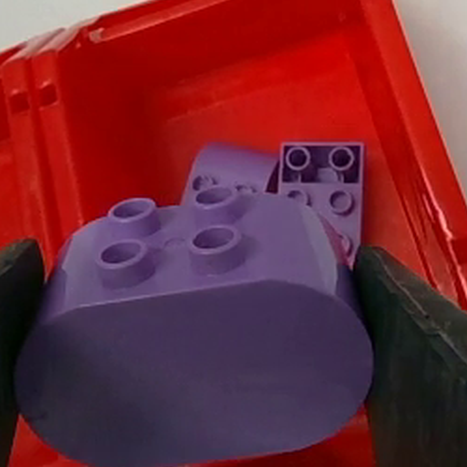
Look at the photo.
The breadth of the rounded purple brick seen at (193, 333) is about 2 inches.
In camera coordinates, the rounded purple brick seen at (193, 333) has a depth of 5 inches.
